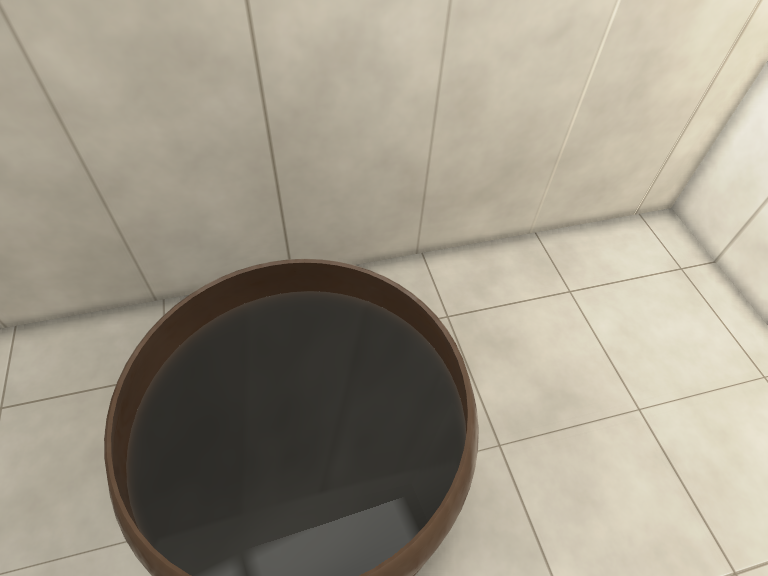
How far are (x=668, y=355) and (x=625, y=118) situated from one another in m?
0.51

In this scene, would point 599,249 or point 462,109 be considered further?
point 599,249

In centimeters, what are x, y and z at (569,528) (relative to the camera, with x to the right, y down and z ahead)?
(32.0, 41.5, 90.8)

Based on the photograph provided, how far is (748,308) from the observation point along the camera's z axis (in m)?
1.21

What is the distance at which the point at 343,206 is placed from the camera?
1.08m

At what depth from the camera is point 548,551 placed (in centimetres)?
88.4

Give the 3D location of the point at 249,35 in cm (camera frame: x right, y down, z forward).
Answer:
(-19.5, -36.6, 76.2)

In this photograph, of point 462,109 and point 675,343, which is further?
point 675,343

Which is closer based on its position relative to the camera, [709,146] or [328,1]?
[328,1]

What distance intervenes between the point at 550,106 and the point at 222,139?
61.5cm

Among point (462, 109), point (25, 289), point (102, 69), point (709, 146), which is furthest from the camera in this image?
point (709, 146)

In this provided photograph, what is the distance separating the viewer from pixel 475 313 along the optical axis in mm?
1172

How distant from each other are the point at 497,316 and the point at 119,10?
879 mm

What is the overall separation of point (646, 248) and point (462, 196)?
1.699 feet

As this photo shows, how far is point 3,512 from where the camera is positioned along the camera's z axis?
0.89 metres

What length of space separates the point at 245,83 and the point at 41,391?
718 mm

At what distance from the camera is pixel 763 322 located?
1.19 meters

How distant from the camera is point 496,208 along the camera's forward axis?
3.978 feet

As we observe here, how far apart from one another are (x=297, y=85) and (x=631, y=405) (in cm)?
87.1

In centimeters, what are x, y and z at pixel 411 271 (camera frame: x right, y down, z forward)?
(6.5, -3.9, 123.7)

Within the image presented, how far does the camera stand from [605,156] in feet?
3.83

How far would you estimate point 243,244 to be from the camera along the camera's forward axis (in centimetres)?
109.2

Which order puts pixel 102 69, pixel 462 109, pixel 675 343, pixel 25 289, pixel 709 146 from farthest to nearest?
pixel 709 146 → pixel 675 343 → pixel 25 289 → pixel 462 109 → pixel 102 69
